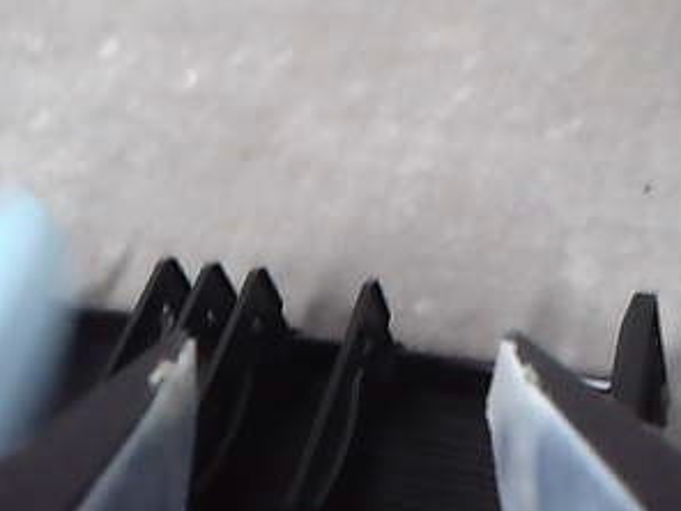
Distance of the spot at pixel (394, 201) from the lens?
Answer: approx. 548 mm
So how far away from us is the spot at pixel (617, 422) in this picture?
Answer: approx. 106 mm
The spot at pixel (127, 231) is how far from the camera?
Answer: approx. 589 mm
